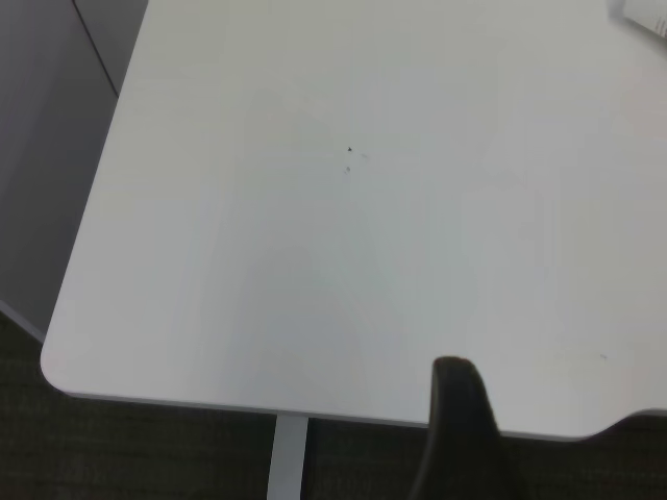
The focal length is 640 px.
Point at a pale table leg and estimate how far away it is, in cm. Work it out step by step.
Location: (286, 473)
Opposite edges: (272, 456), (303, 460)
Size in pixels = sqrt((303 - 272)**2 + (460 - 456)**2) = 31 px
Physical size ~ 5.7 cm
Depth = focal length * physical size / size in pixels = 640 * 5.7 / 31 = 117.7 cm
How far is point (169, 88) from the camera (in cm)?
59.6
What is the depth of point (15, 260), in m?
0.909
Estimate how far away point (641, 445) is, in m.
1.164
